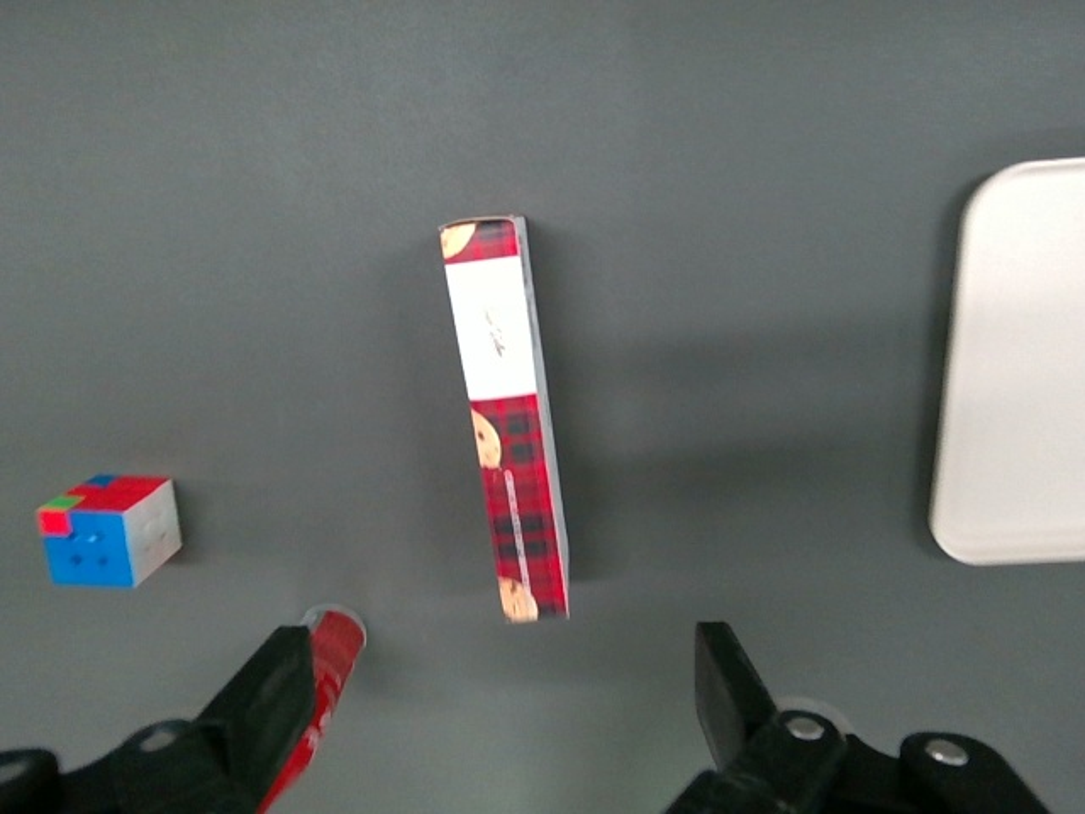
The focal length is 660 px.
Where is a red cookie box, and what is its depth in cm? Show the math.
Position in the image: (507, 426)
Endpoints: (480, 217), (537, 618)
Apparent span = √((537 − 480)² + (618 − 217)²) = 405 px
Physical span ≈ 23.3 cm
Distance = focal length × physical span / apparent span = 660 × 23.3 / 405 = 38.0 cm
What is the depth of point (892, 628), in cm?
48.3
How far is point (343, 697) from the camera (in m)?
0.51
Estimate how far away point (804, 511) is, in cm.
45.7
